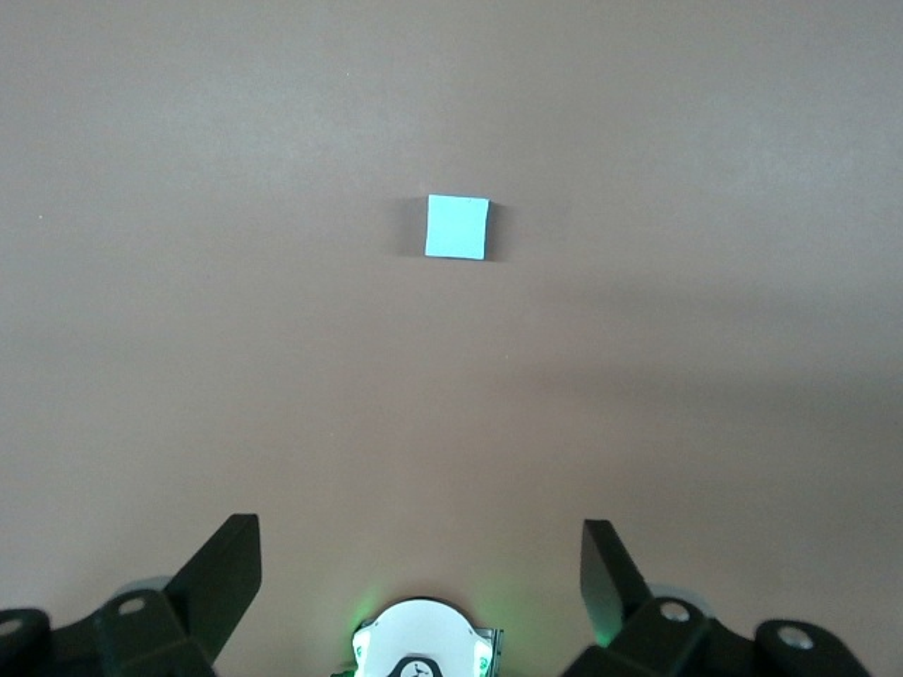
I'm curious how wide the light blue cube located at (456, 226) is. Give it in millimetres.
57mm

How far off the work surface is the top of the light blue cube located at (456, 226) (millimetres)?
61mm

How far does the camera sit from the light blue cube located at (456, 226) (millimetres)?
537mm

